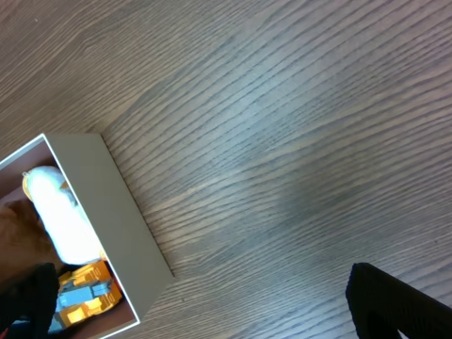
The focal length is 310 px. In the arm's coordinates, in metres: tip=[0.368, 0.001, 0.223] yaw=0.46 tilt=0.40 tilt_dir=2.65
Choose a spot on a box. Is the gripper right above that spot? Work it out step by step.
Box: pixel (75, 152)
Spot straight below the gripper: (251, 179)
Offset right in the image ≈ -0.169 m
Offset up in the image ≈ 0.028 m
Image right, in the arm's axes = (cos(yaw), sin(yaw)) = (cos(0.46), sin(0.46)) = (0.896, 0.444)
Image up, in the arm's axes = (-sin(yaw), cos(yaw)) = (-0.444, 0.896)
Move = offset right · image right + offset up · image up = -0.169 · (0.896, 0.444) + 0.028 · (-0.444, 0.896) = (-0.164, -0.050) m
Target = tip + move = (0.368, 0.001) + (-0.164, -0.050) = (0.204, -0.049) m
Length of the move = √((-0.164)² + (-0.050)²) = 0.171 m
Lined up (within 0.02 m)? 0.171 ≥ 0.02, so no
